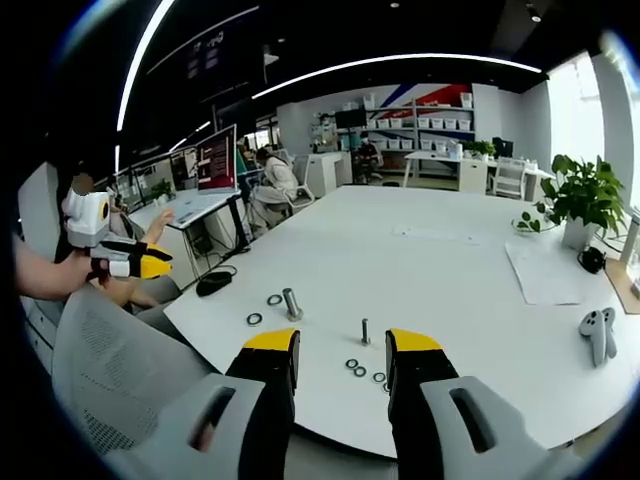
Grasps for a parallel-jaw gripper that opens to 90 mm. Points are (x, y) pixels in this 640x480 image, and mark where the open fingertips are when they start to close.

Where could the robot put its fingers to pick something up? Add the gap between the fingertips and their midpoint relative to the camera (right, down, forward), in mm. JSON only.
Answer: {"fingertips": [[281, 306], [301, 300]], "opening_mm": 40, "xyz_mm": [-80, 128, 381]}

